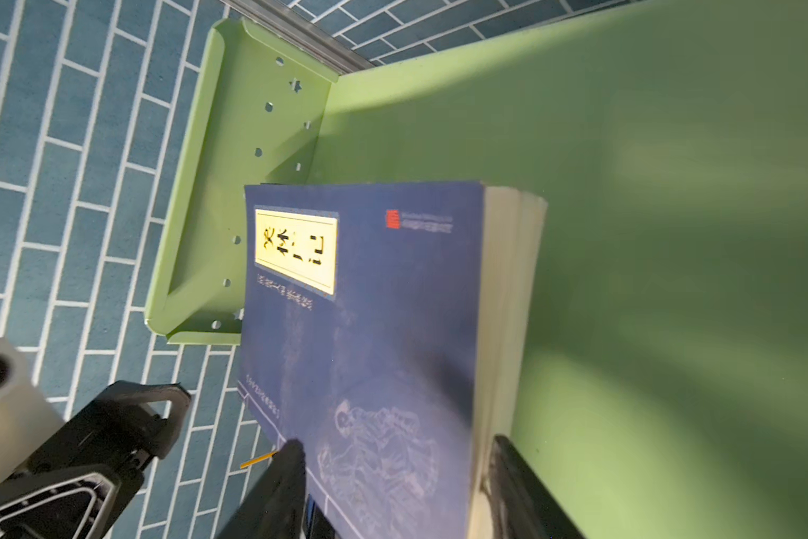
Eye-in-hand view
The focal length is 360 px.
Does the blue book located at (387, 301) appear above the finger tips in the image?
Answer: yes
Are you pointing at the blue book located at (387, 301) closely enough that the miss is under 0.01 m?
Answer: no
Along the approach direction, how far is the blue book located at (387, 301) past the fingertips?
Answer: 0.035 m
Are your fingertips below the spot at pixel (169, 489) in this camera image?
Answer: no
